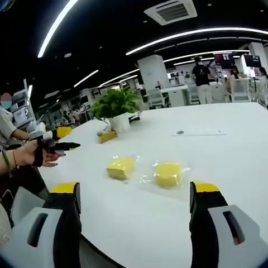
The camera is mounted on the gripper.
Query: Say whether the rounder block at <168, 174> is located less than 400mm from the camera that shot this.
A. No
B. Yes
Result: B
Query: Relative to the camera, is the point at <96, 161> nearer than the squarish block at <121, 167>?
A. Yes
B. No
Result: B
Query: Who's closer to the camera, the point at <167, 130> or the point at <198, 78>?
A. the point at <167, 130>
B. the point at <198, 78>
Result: A
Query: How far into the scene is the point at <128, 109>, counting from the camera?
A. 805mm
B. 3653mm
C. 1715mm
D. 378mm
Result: A
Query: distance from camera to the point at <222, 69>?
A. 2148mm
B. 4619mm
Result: A
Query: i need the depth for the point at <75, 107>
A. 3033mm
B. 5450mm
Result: B
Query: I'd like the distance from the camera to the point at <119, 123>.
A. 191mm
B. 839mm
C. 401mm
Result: B
